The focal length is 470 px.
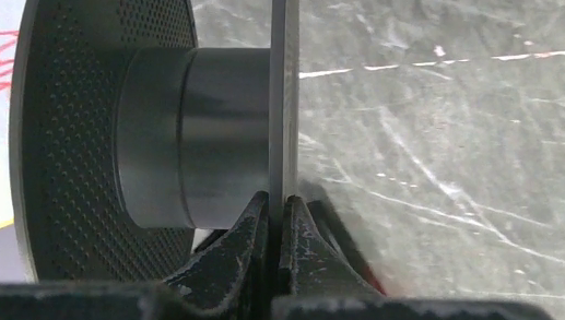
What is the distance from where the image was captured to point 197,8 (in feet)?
1.46

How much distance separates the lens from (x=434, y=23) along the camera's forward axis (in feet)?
1.10

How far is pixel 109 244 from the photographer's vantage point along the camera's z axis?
162 mm

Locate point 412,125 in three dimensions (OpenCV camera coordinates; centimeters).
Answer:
(10.8, -2.9, 38.6)

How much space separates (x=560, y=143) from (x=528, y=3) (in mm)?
104

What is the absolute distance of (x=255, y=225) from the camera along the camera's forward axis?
113 mm

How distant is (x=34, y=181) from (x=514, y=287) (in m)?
0.41

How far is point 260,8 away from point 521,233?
0.955 feet

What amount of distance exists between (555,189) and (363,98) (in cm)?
16.5

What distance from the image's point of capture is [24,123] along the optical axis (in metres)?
0.12

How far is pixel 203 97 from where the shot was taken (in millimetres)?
166

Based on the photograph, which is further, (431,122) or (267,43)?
(267,43)

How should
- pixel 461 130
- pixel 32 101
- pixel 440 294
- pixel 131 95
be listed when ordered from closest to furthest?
pixel 32 101 → pixel 131 95 → pixel 461 130 → pixel 440 294

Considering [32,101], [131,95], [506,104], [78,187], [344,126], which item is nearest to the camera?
[32,101]

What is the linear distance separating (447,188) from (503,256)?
0.256 ft

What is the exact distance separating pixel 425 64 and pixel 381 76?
39 mm

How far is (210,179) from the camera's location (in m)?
0.17

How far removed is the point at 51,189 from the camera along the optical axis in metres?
0.13

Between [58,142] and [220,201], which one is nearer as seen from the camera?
[58,142]

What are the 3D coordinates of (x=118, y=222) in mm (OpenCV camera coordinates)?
(-57, 21, 166)

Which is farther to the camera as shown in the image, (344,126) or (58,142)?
(344,126)

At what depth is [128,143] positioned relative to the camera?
0.538 ft

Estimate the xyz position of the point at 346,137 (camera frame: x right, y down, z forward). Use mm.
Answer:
(59, -21, 428)
